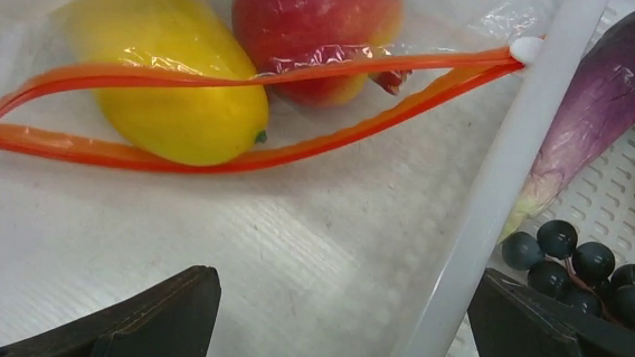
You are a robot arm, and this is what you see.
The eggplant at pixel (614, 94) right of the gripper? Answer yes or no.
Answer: Yes.
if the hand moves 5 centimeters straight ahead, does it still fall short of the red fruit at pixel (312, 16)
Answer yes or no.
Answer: Yes.
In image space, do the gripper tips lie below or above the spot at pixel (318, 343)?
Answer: Above.
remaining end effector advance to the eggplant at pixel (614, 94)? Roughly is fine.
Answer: 0.10 meters.
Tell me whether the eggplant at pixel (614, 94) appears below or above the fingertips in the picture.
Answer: Above.
